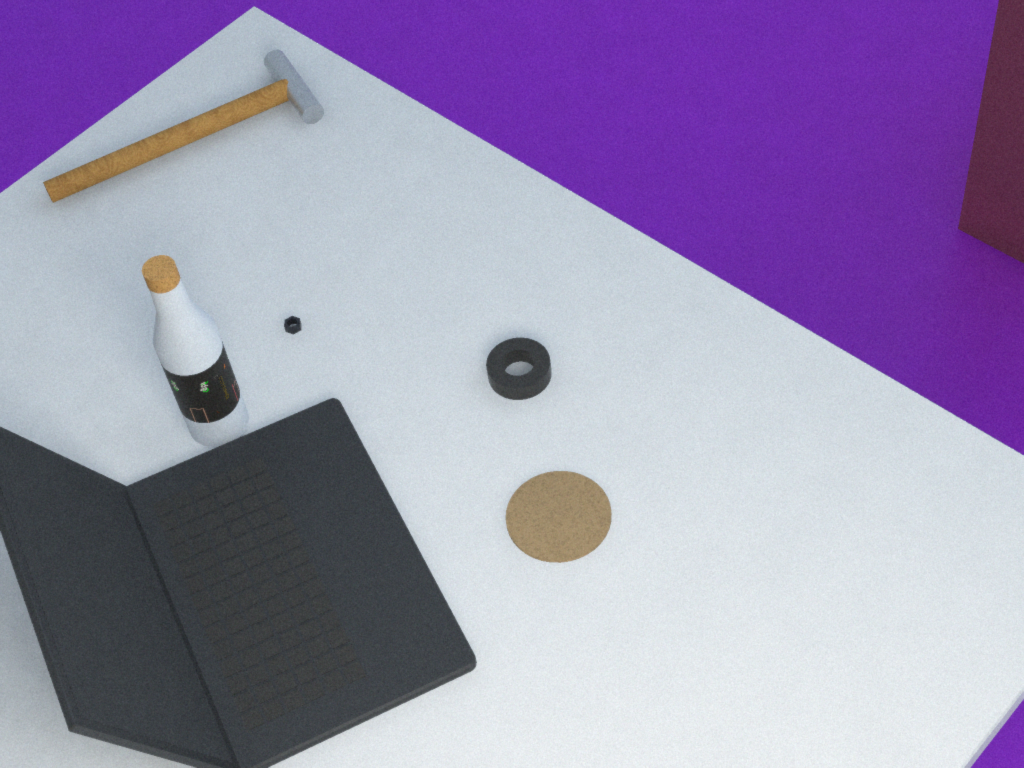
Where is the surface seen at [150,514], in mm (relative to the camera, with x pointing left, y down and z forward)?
(340, 123, 1579)

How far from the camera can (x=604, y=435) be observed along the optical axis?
5.253ft

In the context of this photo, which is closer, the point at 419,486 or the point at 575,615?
the point at 575,615

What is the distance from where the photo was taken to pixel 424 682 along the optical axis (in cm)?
144.7

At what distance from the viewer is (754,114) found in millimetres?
3026

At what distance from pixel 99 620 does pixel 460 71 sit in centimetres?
196.1

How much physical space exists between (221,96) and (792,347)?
73.9 cm

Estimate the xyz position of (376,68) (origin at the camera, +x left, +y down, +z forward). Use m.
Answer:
(0.258, -0.600, 3.191)

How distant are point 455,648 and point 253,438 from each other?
311 millimetres

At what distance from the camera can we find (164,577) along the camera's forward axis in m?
1.535

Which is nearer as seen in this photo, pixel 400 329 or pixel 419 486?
pixel 419 486

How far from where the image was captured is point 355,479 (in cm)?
158.2

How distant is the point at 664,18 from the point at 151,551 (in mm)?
1960

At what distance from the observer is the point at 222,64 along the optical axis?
197.2cm

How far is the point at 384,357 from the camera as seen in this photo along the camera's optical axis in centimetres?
168.3

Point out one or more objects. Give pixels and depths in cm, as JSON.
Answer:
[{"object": "bottle", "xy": [194, 359], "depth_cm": 152.8}, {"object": "nut", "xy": [290, 322], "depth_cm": 171.7}]

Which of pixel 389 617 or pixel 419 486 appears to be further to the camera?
pixel 419 486

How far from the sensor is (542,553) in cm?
152.3
